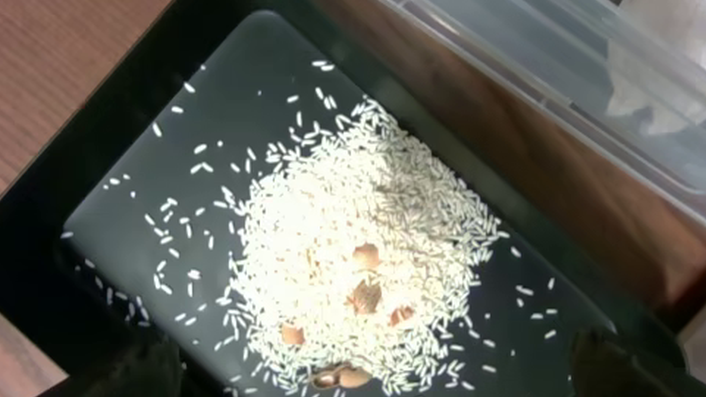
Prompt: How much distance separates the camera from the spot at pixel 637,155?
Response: 22.7 cm

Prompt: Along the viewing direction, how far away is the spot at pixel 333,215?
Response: 23.6 cm

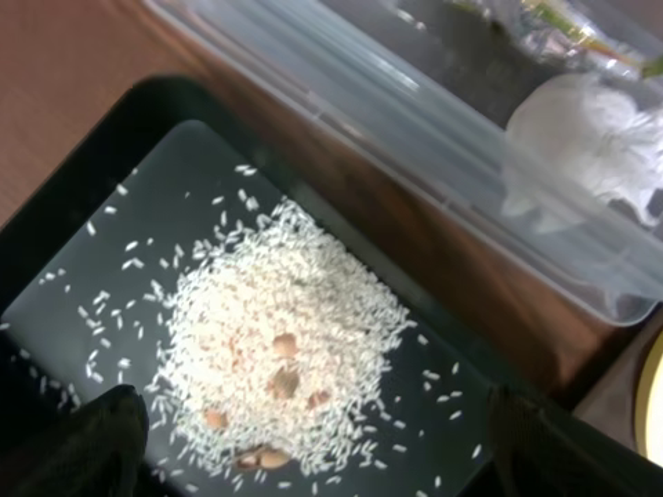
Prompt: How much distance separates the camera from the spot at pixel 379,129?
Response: 23.5 cm

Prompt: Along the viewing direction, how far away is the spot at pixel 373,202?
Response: 24.8 cm

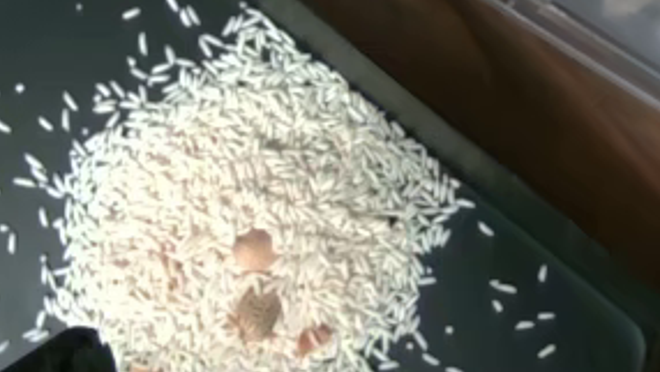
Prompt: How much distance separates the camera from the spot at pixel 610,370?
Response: 25.0 cm

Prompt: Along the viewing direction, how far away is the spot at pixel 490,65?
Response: 24.3 cm

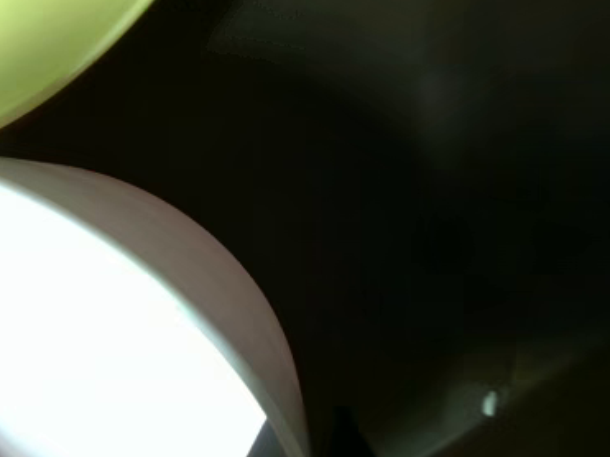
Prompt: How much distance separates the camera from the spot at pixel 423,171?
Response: 10.1 cm

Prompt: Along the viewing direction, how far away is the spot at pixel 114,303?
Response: 11.6 cm

